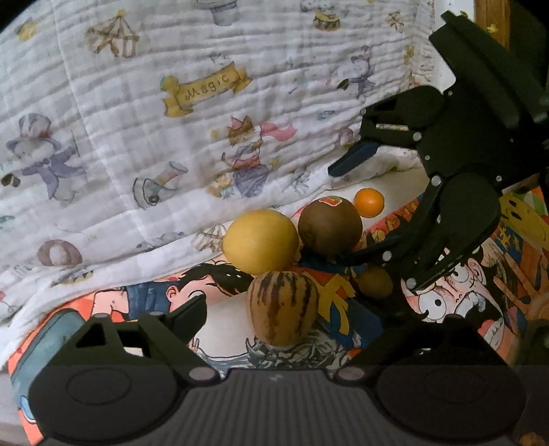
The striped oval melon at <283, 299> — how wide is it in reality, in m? 0.044 m
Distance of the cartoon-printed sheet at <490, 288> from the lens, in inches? 7.6 in
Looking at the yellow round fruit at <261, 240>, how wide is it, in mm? 58 mm
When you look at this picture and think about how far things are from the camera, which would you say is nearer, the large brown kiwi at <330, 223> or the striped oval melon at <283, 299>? the striped oval melon
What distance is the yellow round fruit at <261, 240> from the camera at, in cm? 19.6 cm
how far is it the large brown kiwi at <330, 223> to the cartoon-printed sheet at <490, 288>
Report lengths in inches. 7.6 in
